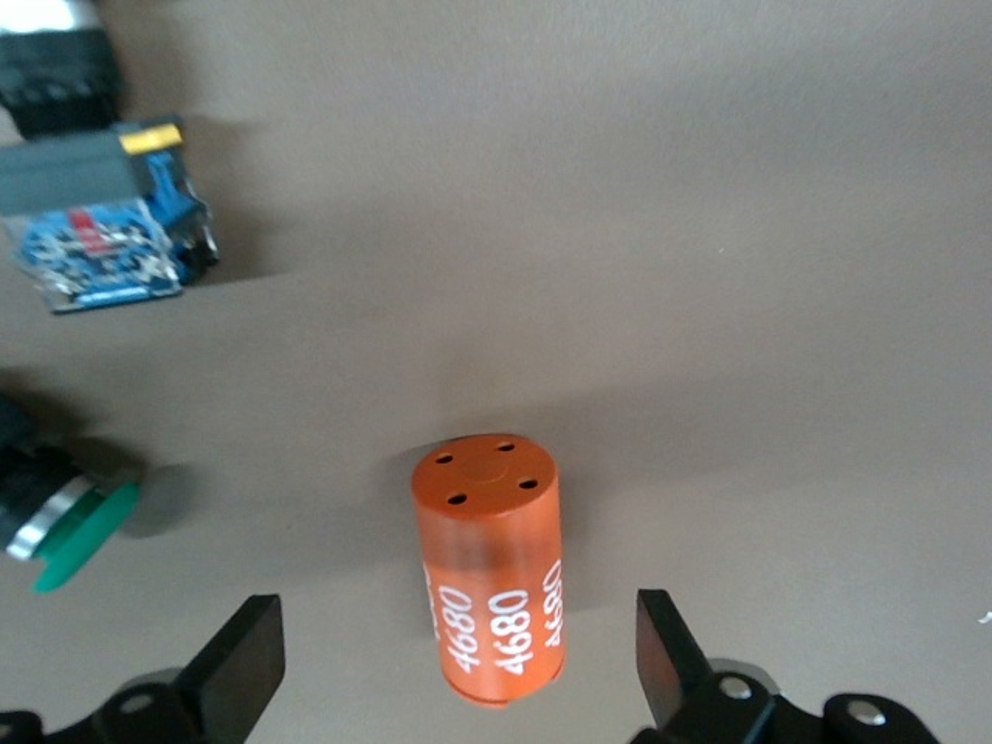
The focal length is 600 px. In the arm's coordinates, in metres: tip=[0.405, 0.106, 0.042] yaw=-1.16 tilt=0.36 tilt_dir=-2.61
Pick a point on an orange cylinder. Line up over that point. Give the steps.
Orange cylinder: at (489, 586)
Where the gripper would land: (463, 575)
Gap right in the picture: about 0.007 m
Gap up in the picture: about -0.004 m
Picture right, in the arm's axes = (cos(yaw), sin(yaw)) = (cos(-1.16), sin(-1.16)) = (0.399, -0.917)
Picture up, in the arm's axes = (-sin(yaw), cos(yaw)) = (0.917, 0.399)
Move = gap right * picture right + gap up * picture up = 0.007 * (0.399, -0.917) + (-0.004) * (0.917, 0.399) = (-0.001, -0.008) m
Goal = tip + move = (0.405, 0.106) + (-0.001, -0.008) = (0.404, 0.098) m
Length of the move = sqrt((-0.001)^2 + (-0.008)^2) = 0.008 m
Already lined up (within 0.02 m)? 0.008 < 0.02, so yes
